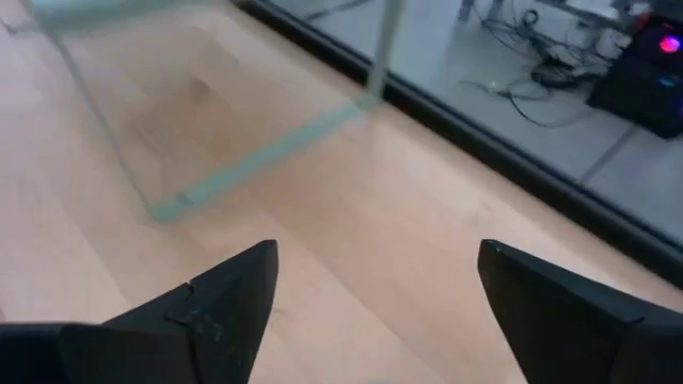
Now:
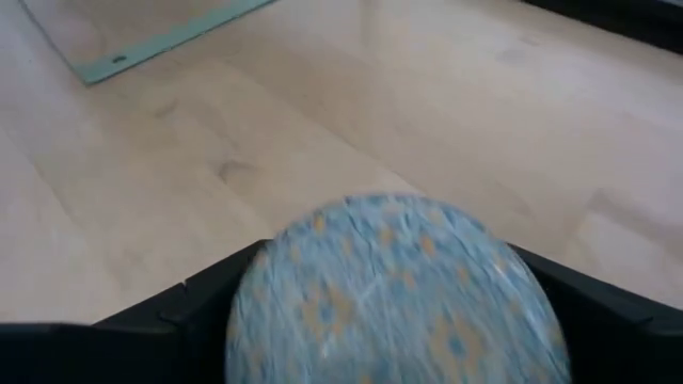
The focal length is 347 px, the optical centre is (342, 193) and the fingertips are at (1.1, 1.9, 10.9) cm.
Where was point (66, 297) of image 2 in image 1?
out of view
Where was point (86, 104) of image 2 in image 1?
[160, 241]
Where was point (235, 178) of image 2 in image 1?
[277, 324]
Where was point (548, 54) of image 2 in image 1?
[499, 221]
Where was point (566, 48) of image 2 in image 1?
[513, 216]
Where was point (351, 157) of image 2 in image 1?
[357, 309]
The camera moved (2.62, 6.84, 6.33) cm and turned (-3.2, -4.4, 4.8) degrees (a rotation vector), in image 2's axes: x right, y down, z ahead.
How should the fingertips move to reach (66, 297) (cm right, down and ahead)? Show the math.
Match in image 1: out of view, so can't triangulate
Estimated depth ≈ 10.8 cm
Right of the camera = (x - centre x) × depth / focal length = (66 - 342) × 10.8 / 347 = -8.6 cm
Down from the camera = (y - centre y) × depth / focal length = (297 - 193) × 10.8 / 347 = 3.2 cm
From the fingertips = (right, down, depth) - fingertips = (-8.6, 3.2, 10.8) - (1.1, 1.9, 10.9) = (-9.7, 1.3, -0.1) cm
Would closing now pinch that exact spot? no
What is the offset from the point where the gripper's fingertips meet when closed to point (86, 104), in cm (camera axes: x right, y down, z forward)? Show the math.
Match in image 1: (160, 241)
Lens distortion: small
With the camera's turn undone = (160, 241) rotated by (3.2, 4.4, -4.8) degrees = (197, 233)
Shift in y = 233 - 104 = 129 px
Pixels from centre = 233 - 193 = 40 px
Depth = (focal length × move down - pixels from centre × move ahead) / shift = (347 × 6.84 - 40 × 6.33) / 129 = (2373.48 - 253.2) / 129 = 2120.28 / 129 = 16.4 cm
Right of the camera = (x - centre x) × depth / focal length = (86 - 342) × 16.4 / 347 = -12.1 cm
Down from the camera = (y - centre y) × depth / focal length = (104 - 193) × 16.4 / 347 = -4.2 cm
From the fingertips = (right, down, depth) - fingertips = (-12.1, -4.2, 16.4) - (1.1, 1.9, 10.9) = (-13.2, -6.1, 5.5) cm
Would closing now pinch that exact spot? no
